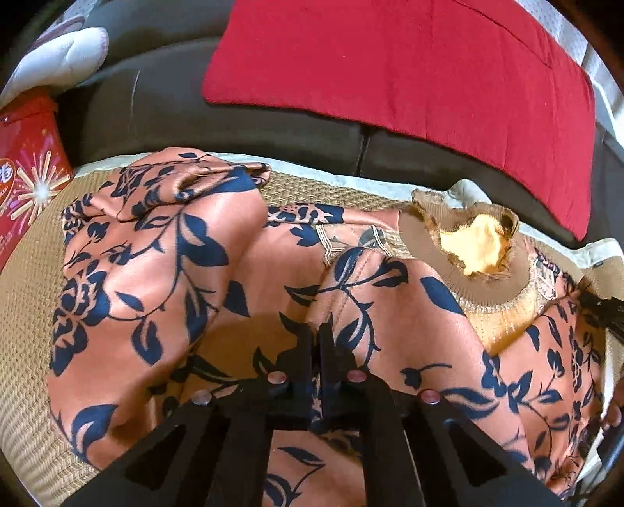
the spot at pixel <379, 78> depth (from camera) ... 8.7 in.
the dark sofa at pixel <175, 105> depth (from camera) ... 8.9 in.
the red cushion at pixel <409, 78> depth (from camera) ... 8.6 in.
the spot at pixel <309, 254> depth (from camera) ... 5.9 in.
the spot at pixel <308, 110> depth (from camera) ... 9.7 in.
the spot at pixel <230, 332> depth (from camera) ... 4.7 in.
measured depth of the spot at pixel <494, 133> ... 9.3 in.
